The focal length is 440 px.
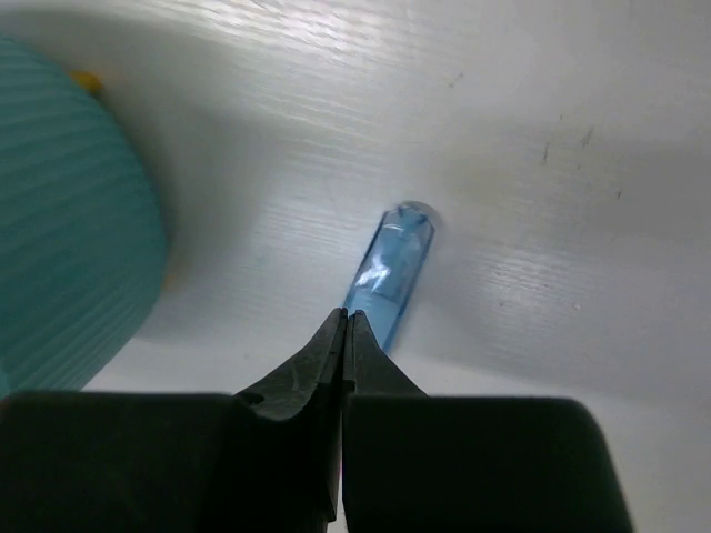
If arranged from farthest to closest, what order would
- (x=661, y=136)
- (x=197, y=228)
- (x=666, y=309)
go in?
(x=197, y=228) → (x=666, y=309) → (x=661, y=136)

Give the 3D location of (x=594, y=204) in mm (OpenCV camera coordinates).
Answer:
(79, -20, 150)

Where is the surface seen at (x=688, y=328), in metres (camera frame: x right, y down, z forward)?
(0.123, 0.025, 0.164)

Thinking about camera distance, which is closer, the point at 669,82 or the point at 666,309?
the point at 669,82

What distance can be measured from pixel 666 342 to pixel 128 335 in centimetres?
21.3

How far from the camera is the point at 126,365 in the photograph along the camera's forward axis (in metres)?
0.242

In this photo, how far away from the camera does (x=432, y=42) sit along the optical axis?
0.136 meters

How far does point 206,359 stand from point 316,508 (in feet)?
0.562

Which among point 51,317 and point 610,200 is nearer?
point 51,317

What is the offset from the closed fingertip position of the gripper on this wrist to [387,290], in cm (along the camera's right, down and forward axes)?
(1.5, -0.8, 2.5)

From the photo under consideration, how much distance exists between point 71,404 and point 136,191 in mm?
144

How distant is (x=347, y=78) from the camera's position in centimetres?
14.6

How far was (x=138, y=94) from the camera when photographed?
0.538 feet

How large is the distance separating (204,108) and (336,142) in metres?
0.051

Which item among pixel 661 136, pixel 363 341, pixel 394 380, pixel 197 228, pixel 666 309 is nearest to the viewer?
pixel 394 380

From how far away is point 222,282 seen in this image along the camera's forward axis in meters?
0.199

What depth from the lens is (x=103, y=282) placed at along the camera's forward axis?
0.142 meters

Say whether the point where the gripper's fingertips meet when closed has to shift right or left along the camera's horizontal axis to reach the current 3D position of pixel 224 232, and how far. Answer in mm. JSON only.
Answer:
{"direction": "left", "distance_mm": 54}

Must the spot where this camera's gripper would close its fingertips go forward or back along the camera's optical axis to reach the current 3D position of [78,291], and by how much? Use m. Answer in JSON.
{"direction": "back", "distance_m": 0.019}

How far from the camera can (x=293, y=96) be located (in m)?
0.153

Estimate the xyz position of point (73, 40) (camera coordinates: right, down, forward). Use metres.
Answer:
(-0.107, -0.082, 0.159)

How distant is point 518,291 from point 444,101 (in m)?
0.078

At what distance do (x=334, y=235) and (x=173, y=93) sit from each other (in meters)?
0.080

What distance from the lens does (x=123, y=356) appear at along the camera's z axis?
0.782ft

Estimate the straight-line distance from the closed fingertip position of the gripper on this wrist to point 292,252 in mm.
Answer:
48

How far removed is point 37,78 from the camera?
0.444 ft
